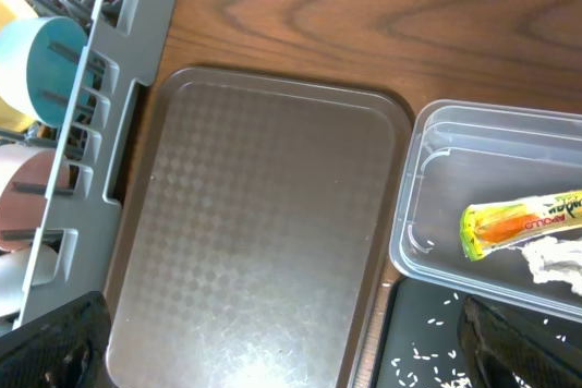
[INFO] the white paper at pixel column 578, row 267 separation from fingertips (cm): 31.1
[INFO] fingertips to the snack wrapper at pixel column 544, row 210 along approach axis (cm): 19.5
[INFO] gripper advance to level with the brown tray at pixel column 259, row 218 (cm): 27.6
[INFO] lateral correction for the brown tray at pixel column 259, row 218 (cm): left by 2.3
